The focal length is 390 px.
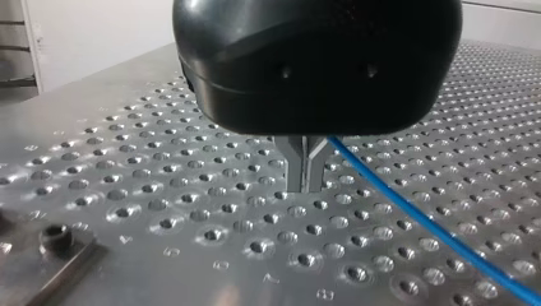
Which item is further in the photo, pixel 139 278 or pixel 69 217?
pixel 69 217

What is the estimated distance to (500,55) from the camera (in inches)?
22.77

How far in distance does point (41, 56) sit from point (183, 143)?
1.55 metres

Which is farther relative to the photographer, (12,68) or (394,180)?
(12,68)

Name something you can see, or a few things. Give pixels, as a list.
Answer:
- cable (420, 216)

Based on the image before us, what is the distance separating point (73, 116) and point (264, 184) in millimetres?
133

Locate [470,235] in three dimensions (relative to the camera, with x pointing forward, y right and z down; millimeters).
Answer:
(182, 91, 33)

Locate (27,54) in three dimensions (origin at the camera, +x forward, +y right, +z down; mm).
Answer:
(1707, -1089, -489)

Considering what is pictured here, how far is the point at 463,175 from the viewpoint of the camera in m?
0.23

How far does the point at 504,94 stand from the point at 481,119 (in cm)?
10.1

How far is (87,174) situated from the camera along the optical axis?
7.45 inches

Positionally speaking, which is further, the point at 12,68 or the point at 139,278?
the point at 12,68

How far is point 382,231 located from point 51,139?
0.18 metres

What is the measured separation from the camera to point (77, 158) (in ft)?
0.66

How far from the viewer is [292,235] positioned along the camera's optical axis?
0.550 feet

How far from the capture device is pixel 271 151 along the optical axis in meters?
0.23

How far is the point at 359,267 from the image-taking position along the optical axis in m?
0.15

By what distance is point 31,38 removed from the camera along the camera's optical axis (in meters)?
1.45
